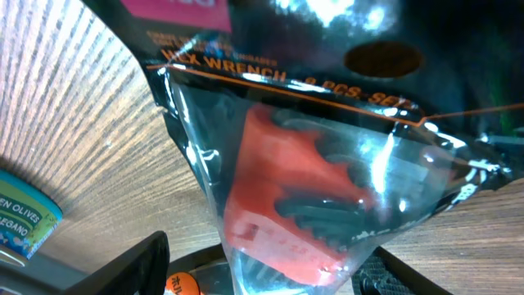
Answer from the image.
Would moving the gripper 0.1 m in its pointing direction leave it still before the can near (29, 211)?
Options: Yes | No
No

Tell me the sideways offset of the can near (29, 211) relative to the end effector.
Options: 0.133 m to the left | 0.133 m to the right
0.133 m to the left

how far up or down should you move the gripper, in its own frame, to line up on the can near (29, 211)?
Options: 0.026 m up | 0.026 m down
0.026 m down

